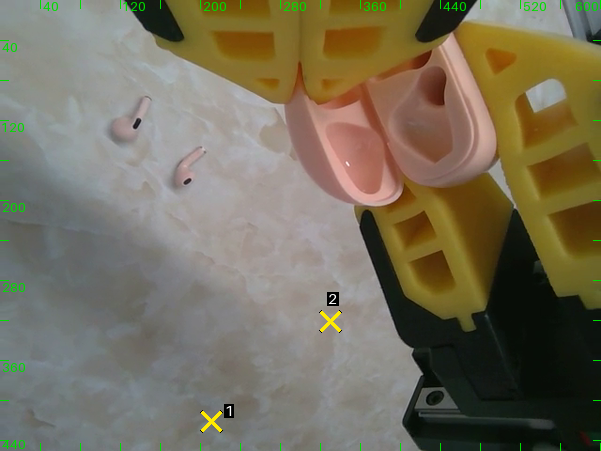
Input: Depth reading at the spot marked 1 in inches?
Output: 14.7 in
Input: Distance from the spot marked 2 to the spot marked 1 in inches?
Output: 6.3 in
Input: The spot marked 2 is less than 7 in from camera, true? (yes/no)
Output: No
